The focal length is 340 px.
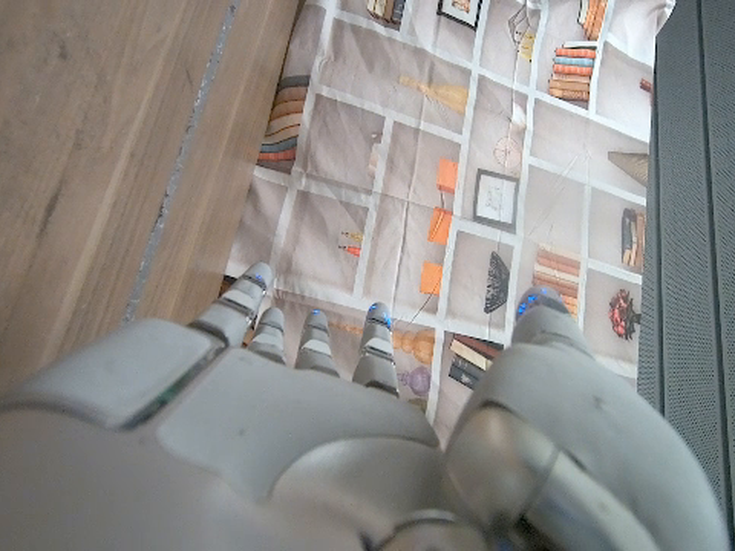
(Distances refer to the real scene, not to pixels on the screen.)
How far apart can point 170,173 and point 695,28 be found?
7.058 ft

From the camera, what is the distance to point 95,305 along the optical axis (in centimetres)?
24.5

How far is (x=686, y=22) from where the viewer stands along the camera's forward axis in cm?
151.7

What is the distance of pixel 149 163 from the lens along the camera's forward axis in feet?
0.903

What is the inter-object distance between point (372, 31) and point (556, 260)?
559 millimetres

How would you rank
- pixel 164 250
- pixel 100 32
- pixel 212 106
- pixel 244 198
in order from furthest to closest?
pixel 244 198
pixel 212 106
pixel 164 250
pixel 100 32

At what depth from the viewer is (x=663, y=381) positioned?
4.178 ft

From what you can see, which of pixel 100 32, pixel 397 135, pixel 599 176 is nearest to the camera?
pixel 100 32

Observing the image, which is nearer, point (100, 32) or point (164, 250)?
point (100, 32)

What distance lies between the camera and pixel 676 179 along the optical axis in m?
1.384

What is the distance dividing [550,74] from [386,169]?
0.449 meters

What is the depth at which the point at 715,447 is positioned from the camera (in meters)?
1.103

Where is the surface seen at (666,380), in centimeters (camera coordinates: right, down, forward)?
(113.1, 36.8, 126.6)

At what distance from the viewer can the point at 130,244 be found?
0.895 feet

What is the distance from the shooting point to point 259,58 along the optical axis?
19.62 inches

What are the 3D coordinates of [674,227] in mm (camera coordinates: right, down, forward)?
(1219, -175, 1349)

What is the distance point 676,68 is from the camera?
1.500 m

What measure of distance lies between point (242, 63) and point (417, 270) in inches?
15.47

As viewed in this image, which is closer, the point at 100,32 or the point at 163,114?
the point at 100,32

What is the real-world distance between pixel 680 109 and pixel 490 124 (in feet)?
4.362

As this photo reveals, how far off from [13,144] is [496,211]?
2.202 feet

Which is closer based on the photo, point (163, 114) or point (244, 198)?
point (163, 114)

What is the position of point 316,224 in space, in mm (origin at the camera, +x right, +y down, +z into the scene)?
(-91, -84, 617)
